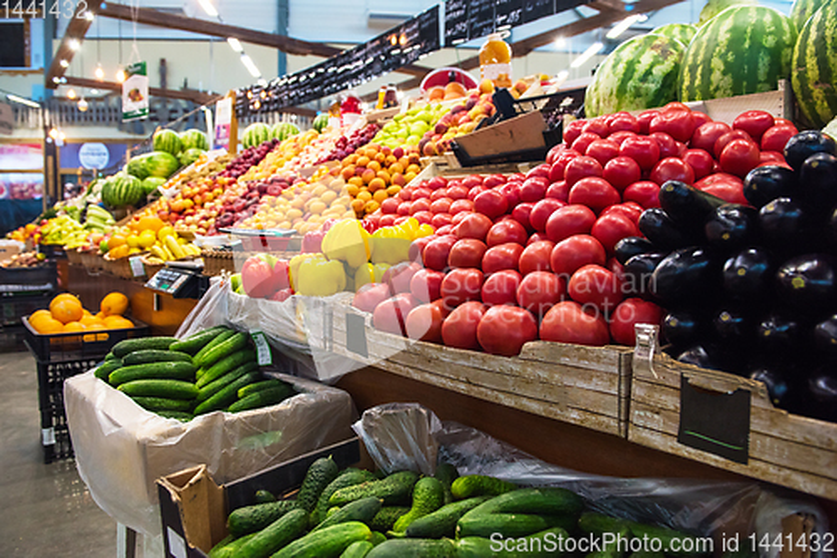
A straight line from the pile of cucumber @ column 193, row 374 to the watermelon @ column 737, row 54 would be 1.27 m long.
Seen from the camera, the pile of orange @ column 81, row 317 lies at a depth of 2.44 m.
